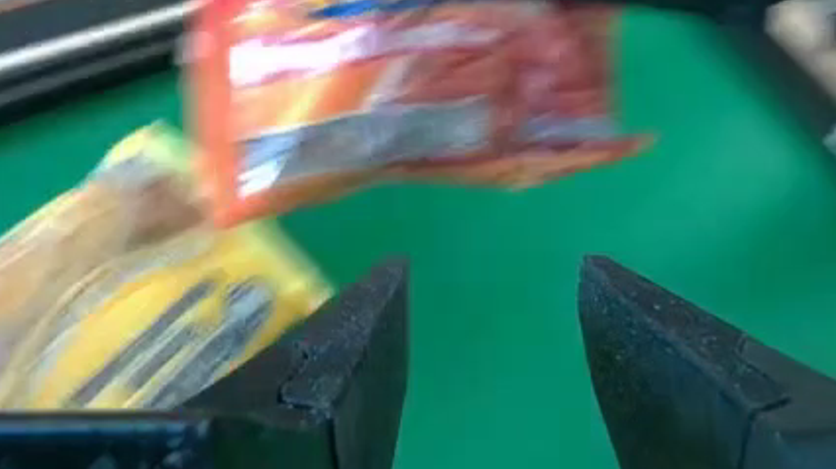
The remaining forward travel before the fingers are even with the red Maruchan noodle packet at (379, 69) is 2.8 inches.
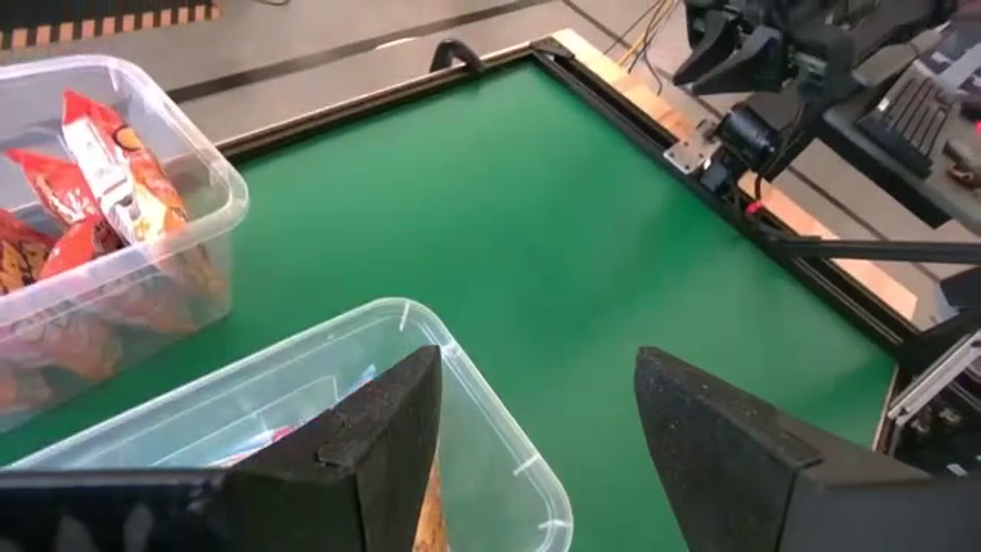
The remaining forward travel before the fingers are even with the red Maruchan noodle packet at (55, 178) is 10.4 inches.
